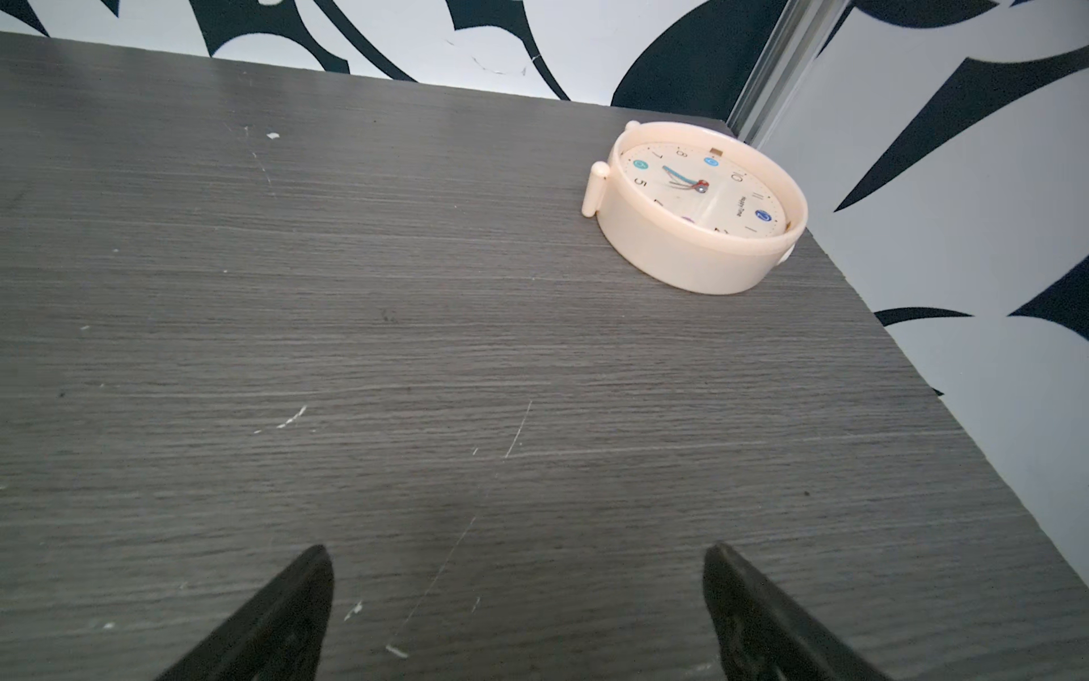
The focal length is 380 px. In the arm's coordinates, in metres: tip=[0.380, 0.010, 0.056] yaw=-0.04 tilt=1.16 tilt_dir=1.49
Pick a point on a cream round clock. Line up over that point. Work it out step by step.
Cream round clock: pixel (701, 211)
Spot straight below the gripper: (511, 590)
Error right in the image ≈ 0.103 m
Error up in the image ≈ 0.171 m
Image right, in the arm's axes = (cos(yaw), sin(yaw)) = (cos(-0.04), sin(-0.04)) = (0.999, -0.040)
Image up, in the arm's axes = (-sin(yaw), cos(yaw)) = (0.040, 0.999)
Move = error right · image right + error up · image up = 0.103 · (0.999, -0.040) + 0.171 · (0.040, 0.999) = (0.110, 0.167) m
Target = tip + move = (0.380, 0.010) + (0.110, 0.167) = (0.490, 0.177) m
Length of the move = √(0.110² + 0.167²) = 0.200 m
Lined up before moving (within 0.02 m)? 0.200 ≥ 0.02, so no
